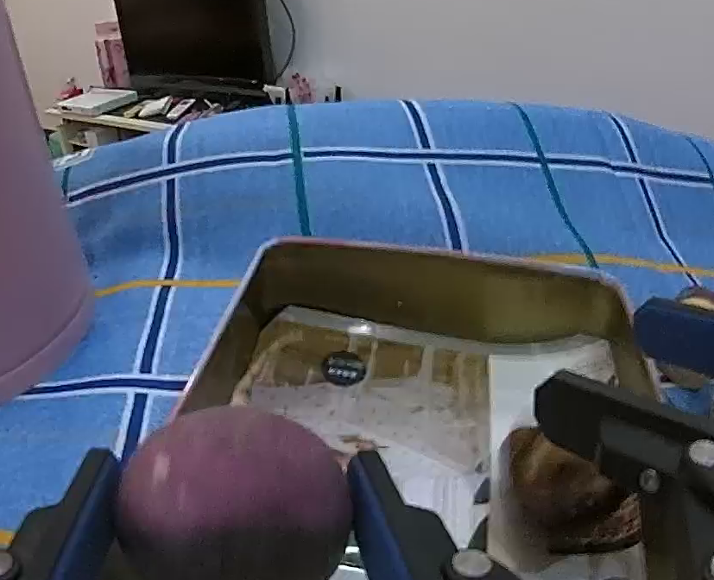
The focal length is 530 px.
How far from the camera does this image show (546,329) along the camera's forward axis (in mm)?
219

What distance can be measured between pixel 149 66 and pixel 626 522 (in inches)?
83.29

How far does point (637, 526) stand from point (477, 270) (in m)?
0.114

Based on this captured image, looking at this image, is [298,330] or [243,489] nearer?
[243,489]

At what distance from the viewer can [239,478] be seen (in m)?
0.088

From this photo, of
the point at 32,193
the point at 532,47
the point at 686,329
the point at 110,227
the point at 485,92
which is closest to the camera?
the point at 686,329

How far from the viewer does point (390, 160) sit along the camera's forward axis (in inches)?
11.91

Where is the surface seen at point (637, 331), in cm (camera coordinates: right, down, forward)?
(8.9, 1.1, 14.9)

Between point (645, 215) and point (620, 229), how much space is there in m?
0.032

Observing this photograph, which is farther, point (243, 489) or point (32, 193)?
point (32, 193)

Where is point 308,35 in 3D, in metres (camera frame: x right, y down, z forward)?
(-0.119, -0.822, 1.568)

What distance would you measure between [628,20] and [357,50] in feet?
2.692

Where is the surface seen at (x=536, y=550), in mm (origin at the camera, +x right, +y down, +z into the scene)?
(63, 81, 150)

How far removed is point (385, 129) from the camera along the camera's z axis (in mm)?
317

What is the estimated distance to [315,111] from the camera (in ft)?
1.070

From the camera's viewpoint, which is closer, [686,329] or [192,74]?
[686,329]

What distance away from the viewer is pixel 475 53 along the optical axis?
1.325 metres

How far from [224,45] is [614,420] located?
1.777m

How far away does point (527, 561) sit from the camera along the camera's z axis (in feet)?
0.482

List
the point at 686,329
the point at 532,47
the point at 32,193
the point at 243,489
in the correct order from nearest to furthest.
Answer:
1. the point at 243,489
2. the point at 686,329
3. the point at 32,193
4. the point at 532,47

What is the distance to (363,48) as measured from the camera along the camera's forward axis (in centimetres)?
149.7

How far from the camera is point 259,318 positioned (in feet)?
0.702

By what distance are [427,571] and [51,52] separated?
315.2cm
